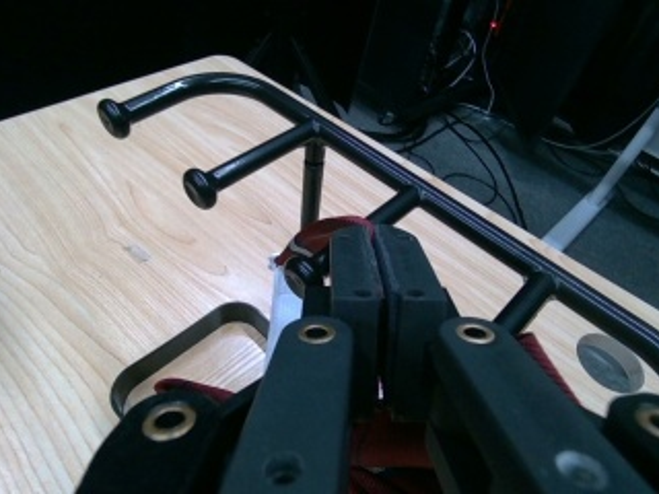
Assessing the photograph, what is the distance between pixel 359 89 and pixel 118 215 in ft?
4.83

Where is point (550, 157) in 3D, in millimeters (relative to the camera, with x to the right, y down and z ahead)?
(835, -338, 1674)

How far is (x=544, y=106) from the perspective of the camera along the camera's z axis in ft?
4.74

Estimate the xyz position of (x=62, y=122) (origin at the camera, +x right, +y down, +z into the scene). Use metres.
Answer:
(-0.264, -0.124, 0.442)

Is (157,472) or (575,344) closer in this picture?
(157,472)

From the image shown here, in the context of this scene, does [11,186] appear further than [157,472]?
Yes

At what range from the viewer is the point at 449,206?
5.18 inches

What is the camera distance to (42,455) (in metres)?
0.24

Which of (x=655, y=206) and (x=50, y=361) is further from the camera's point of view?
(x=655, y=206)

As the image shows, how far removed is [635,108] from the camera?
1505 mm

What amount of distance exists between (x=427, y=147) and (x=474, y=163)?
17.8 cm

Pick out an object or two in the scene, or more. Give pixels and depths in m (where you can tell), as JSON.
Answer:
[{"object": "bar", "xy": [433, 202], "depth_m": 0.133}, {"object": "red strap", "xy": [328, 227]}, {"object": "peg", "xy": [248, 163], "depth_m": 0.138}]

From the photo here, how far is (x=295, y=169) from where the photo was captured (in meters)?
0.44

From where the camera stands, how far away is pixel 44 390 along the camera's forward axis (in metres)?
0.27

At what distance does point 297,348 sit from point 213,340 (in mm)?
238

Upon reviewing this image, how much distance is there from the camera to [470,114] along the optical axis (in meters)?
1.80

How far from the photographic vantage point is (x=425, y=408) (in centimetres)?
8.3

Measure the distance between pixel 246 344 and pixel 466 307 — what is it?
0.561 feet
